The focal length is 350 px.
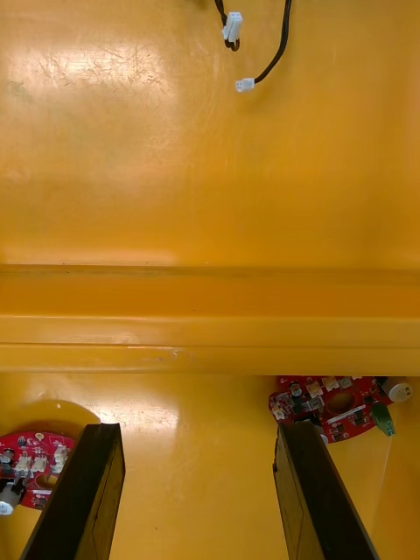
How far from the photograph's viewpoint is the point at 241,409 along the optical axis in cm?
24.3

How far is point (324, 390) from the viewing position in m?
0.222

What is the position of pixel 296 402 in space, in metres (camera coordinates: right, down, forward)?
(0.063, 0.087, 0.228)

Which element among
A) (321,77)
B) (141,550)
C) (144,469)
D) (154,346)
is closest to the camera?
(154,346)

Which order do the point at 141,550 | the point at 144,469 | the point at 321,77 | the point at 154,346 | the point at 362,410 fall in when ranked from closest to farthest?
the point at 154,346, the point at 321,77, the point at 362,410, the point at 144,469, the point at 141,550

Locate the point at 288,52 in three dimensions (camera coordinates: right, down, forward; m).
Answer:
(0.046, -0.116, 0.181)

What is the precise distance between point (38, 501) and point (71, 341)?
18.9cm

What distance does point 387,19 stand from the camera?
0.577ft

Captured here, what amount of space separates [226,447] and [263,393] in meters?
0.054

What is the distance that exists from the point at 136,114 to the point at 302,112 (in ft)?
0.301

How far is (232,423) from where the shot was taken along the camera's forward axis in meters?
0.247

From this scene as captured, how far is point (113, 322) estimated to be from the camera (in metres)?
0.155

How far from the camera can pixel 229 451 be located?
0.254 meters

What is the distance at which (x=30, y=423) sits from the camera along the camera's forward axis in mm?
247

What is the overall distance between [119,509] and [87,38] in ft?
1.067

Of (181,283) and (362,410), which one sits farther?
(362,410)

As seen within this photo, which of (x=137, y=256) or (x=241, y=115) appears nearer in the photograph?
(x=241, y=115)

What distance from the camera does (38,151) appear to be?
0.196m

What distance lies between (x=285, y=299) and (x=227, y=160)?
8.6 centimetres

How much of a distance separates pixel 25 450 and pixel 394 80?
0.326 m

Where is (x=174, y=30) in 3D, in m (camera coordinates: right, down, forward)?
(-0.014, -0.126, 0.178)

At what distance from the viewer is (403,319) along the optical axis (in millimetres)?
154

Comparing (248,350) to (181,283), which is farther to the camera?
(181,283)
